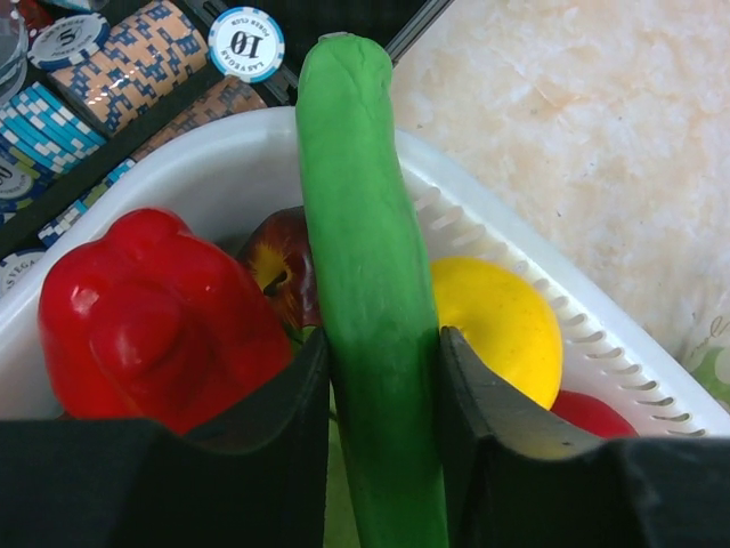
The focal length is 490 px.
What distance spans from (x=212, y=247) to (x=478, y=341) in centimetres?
8.9

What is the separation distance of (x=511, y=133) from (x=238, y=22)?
0.214 meters

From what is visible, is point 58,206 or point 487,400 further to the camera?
point 58,206

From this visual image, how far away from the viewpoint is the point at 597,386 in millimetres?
228

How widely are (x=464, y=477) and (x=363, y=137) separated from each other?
9.8 cm

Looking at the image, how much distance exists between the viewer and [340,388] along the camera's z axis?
13.6 centimetres

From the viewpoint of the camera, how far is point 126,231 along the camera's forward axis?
5.55 inches

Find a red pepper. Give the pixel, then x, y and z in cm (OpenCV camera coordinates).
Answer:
[156,319], at (-5.5, 1.2, 13.3)

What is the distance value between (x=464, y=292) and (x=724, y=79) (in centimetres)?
45.8

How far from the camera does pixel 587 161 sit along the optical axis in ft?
1.290

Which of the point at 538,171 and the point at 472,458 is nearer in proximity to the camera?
the point at 472,458

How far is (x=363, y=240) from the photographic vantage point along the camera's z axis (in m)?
0.135

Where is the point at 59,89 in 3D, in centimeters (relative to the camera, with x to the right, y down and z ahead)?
(-14.4, -8.7, 23.8)

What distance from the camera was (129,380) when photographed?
0.428 ft

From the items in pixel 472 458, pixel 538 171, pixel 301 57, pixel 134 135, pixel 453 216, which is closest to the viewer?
pixel 472 458

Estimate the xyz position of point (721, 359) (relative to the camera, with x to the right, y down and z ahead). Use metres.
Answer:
(0.268, 0.064, 0.354)

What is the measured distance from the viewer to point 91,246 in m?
0.138

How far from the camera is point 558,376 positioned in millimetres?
173

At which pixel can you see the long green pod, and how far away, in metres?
(365, 217), 0.136 metres
